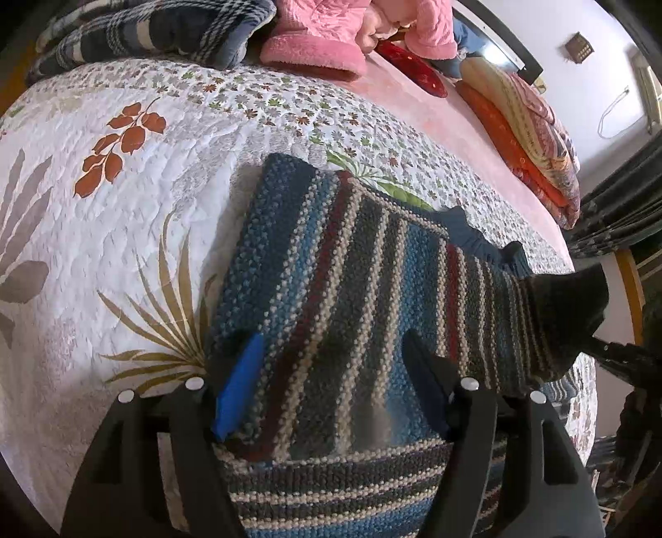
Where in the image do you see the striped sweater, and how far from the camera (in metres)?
[352, 282], 0.153 metres

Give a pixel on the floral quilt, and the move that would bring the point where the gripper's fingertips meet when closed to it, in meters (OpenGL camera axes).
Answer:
(123, 231), offset (-0.120, 0.058, 0.022)

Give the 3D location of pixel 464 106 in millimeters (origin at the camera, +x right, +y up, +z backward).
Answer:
(460, 572, -654)

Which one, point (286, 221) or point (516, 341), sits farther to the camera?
point (516, 341)

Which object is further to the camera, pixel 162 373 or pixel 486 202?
pixel 486 202

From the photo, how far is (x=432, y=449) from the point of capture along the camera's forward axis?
4.95 inches

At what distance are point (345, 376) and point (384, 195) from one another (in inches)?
5.57

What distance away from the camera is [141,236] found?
0.373 ft

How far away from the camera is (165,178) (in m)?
0.131

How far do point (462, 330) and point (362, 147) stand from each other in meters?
0.191

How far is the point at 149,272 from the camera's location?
11.1cm

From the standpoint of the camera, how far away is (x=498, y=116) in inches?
22.73

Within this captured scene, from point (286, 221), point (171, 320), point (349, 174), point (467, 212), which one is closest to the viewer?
point (171, 320)

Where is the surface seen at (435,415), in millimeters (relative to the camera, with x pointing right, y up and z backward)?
(36, -50, -73)

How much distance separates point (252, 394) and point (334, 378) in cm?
4.3

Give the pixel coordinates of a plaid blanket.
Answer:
[157, 32]

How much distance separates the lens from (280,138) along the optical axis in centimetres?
18.8

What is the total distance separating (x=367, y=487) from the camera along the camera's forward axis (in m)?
0.101

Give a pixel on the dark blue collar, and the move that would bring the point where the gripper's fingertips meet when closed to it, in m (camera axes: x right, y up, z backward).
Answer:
[472, 238], offset (0.150, 0.071, -0.111)

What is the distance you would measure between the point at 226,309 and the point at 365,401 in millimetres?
88

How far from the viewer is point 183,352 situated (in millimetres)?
107
